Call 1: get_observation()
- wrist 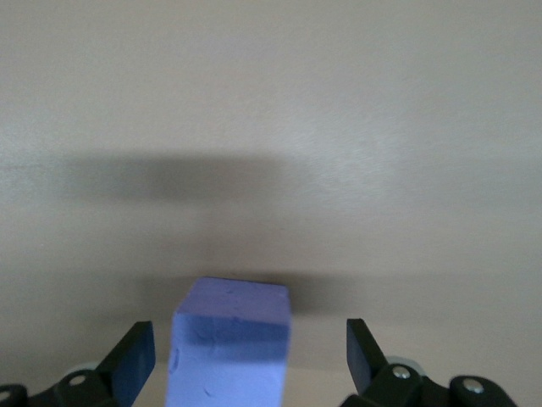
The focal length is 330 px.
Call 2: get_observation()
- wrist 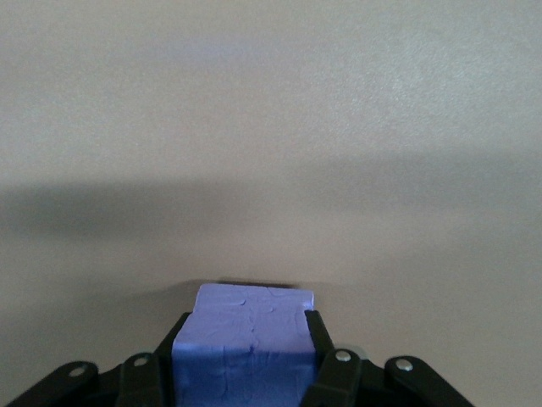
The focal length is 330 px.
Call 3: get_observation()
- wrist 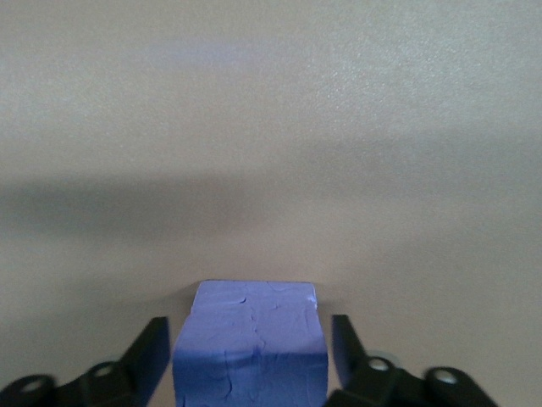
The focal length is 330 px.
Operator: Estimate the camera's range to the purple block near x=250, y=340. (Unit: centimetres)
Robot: Roughly 12.7 cm
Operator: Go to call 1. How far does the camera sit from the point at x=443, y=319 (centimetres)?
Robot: Roughly 22.5 cm
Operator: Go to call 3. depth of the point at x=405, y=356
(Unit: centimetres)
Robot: Roughly 18.2 cm
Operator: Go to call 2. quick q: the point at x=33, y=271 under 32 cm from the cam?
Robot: Yes
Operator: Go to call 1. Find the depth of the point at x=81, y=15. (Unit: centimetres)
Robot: Roughly 20.2 cm
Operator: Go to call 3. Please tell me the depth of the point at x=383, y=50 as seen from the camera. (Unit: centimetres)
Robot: Roughly 15.1 cm
